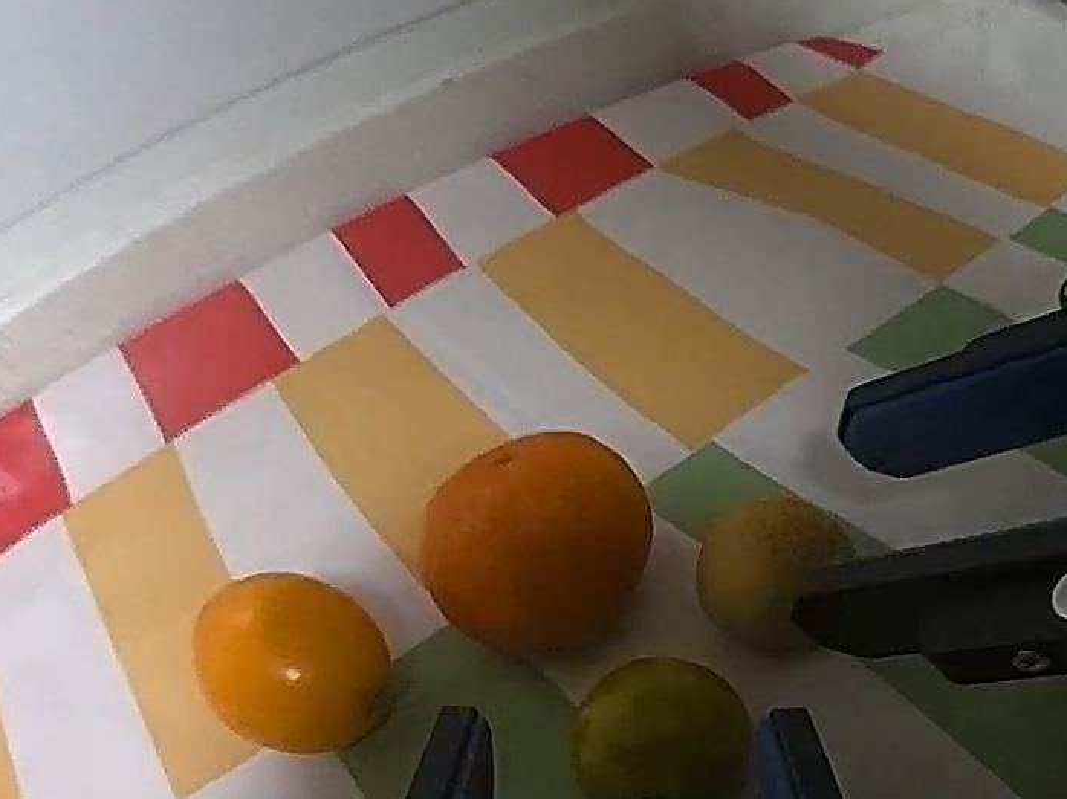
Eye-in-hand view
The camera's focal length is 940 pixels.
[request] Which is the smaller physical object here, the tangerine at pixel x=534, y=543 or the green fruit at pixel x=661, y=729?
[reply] The green fruit.
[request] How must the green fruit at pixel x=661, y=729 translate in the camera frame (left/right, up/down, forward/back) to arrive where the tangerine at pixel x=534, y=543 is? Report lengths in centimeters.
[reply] Left 2.0 centimeters, up 2.6 centimeters, forward 2.3 centimeters.
